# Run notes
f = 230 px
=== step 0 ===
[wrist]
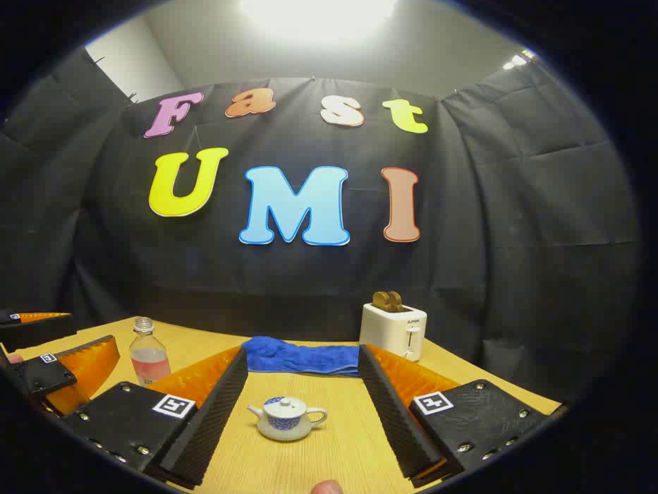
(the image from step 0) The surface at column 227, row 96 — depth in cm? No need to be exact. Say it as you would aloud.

Seventy-six centimetres

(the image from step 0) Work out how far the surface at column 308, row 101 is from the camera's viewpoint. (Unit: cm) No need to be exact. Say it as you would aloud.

Eighty centimetres

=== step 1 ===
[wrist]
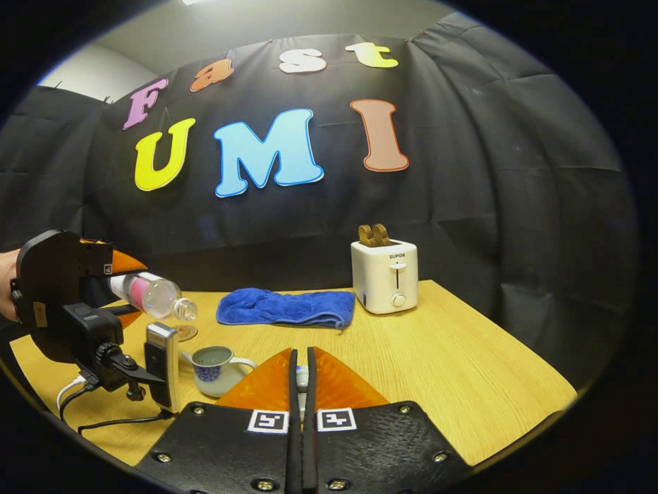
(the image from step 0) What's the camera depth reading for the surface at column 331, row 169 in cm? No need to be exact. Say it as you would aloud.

Seventy-four centimetres

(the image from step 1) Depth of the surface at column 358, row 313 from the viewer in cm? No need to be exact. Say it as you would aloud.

Forty-seven centimetres

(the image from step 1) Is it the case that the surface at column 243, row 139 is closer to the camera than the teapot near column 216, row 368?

Nope

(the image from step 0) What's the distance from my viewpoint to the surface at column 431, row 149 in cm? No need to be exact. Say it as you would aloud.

Eighty-one centimetres

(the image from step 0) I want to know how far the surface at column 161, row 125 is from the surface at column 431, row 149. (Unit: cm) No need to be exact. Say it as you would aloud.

One hundred twenty-two centimetres

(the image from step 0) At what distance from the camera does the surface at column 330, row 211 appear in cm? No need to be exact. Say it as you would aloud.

Seventy-two centimetres

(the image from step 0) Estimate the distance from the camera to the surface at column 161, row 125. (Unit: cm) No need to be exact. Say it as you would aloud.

Sixty-seven centimetres

